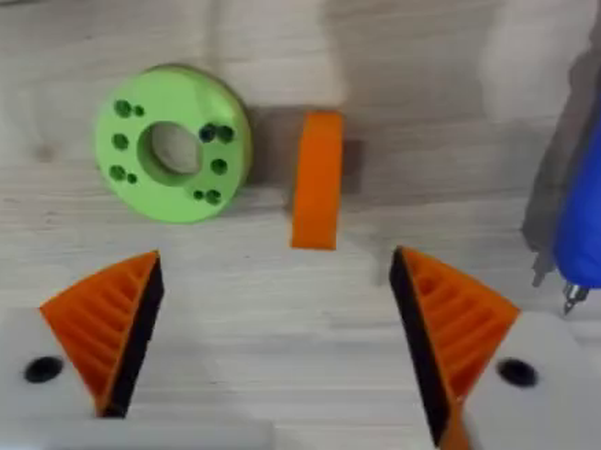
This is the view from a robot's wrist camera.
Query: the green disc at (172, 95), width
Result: About 86 mm.
